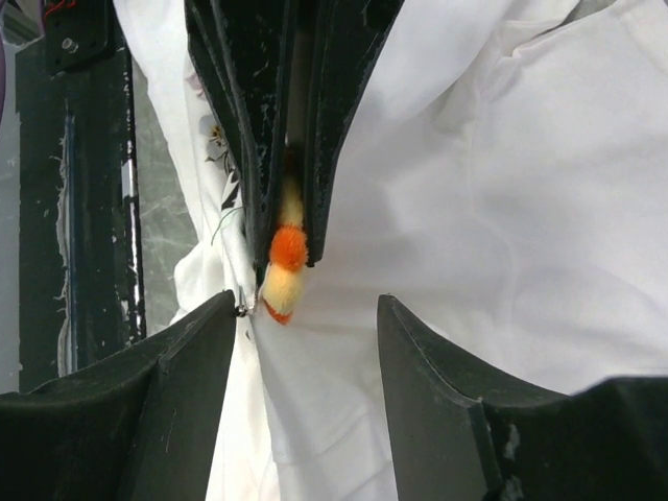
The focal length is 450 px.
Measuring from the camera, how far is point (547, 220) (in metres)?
0.240

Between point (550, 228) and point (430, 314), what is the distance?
0.077m

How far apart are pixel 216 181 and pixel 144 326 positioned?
0.394ft

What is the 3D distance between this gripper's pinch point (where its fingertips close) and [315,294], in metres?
0.124

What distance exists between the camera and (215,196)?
0.279m

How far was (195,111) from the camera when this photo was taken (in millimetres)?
298

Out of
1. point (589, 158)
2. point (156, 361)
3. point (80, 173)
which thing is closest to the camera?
point (156, 361)

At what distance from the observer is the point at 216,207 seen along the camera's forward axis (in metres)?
0.278

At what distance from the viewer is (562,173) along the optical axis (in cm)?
24.3

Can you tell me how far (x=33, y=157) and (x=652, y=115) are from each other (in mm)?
449

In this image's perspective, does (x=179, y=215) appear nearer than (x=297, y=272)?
No

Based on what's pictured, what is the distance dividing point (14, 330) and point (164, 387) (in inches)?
13.98

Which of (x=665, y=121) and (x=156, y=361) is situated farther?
(x=665, y=121)

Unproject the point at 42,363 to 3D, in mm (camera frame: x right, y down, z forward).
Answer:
(-222, 86, 336)

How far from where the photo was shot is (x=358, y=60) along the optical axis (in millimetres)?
107

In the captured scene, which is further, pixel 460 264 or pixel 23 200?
pixel 23 200

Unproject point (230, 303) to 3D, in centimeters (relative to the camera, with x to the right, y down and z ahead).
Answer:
(-3.3, 1.6, 14.1)

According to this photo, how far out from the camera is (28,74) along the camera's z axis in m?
0.405

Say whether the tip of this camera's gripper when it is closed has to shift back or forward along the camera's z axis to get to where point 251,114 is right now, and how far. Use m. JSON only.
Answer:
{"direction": "back", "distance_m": 0.039}

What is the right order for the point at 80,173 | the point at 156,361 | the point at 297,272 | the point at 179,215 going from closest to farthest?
the point at 156,361, the point at 297,272, the point at 179,215, the point at 80,173

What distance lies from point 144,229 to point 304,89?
25.9 centimetres

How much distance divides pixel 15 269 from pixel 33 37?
22.3cm

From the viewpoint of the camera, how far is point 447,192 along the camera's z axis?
0.260 m

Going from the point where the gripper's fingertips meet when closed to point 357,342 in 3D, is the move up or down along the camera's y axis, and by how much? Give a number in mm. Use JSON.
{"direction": "down", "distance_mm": 35}

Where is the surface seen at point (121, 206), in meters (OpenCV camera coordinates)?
(-0.164, -0.034, 0.344)

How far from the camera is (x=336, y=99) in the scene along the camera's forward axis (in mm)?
113

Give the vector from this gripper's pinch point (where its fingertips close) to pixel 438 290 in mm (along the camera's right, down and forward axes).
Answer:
(67, 4, 102)
